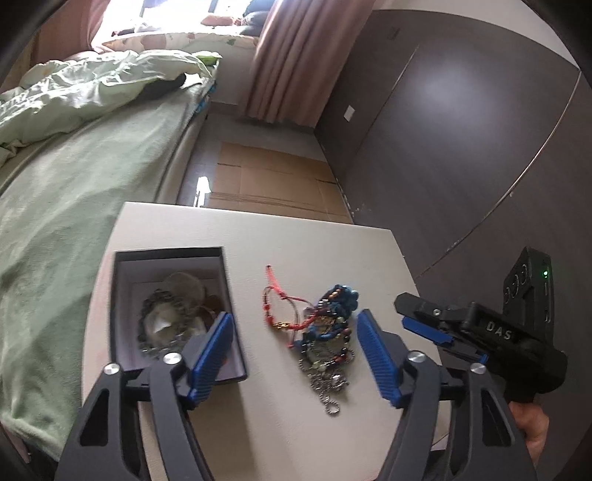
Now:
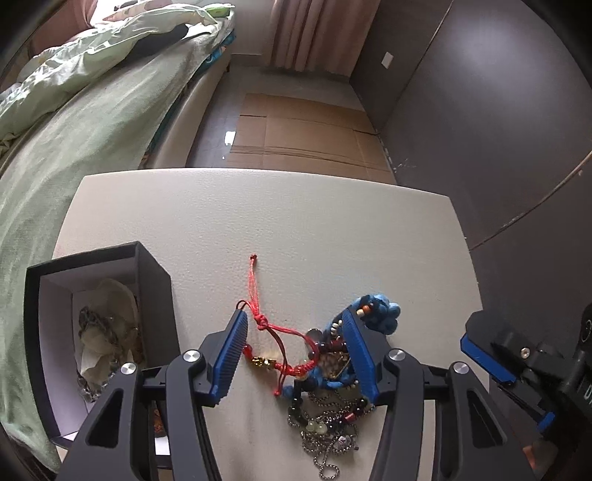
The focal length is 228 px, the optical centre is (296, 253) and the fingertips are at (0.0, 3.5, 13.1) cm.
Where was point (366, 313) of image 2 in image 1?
[338, 295]
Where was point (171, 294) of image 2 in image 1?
[228, 285]
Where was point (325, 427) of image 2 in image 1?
[324, 366]
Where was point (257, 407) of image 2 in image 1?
[277, 357]
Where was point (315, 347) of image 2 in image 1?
[312, 312]
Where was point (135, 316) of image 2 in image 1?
[201, 296]
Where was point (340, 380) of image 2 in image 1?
[329, 333]
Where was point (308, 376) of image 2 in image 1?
[309, 330]
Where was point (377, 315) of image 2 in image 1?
[344, 297]
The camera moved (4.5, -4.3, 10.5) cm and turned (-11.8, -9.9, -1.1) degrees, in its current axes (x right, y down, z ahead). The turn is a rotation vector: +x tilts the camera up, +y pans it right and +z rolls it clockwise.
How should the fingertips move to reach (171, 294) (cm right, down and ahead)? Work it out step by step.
Same point in image 1: (228, 285)
Lens distortion: too large to triangulate
Depth by eye ≈ 13.5 cm
Right of the camera ≈ -8.4 cm
Down from the camera ≈ 2.8 cm
Offset = (right, down, depth) - fingertips = (-8.4, 2.8, 13.5) - (0.0, 3.5, 13.1) = (-8.4, -0.7, 0.4) cm
Between the fingers? no
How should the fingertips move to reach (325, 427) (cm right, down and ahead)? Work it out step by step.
Same point in image 1: (324, 366)
Lens distortion: too large to triangulate
Depth by eye ≈ 11.5 cm
Right of the camera ≈ 1.9 cm
Down from the camera ≈ 11.3 cm
Offset = (right, down, depth) - fingertips = (1.9, 11.3, 11.5) - (0.0, 3.5, 13.1) = (1.9, 7.8, -1.6) cm
Between the fingers? no
